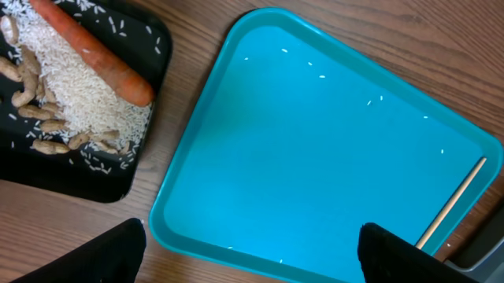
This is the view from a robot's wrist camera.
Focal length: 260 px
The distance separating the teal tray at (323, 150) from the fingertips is 24 centimetres.
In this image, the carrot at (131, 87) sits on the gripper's left.
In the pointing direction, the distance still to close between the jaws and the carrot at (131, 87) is 16 centimetres.
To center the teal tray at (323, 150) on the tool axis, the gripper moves 9 centimetres to the right and 8 centimetres down.
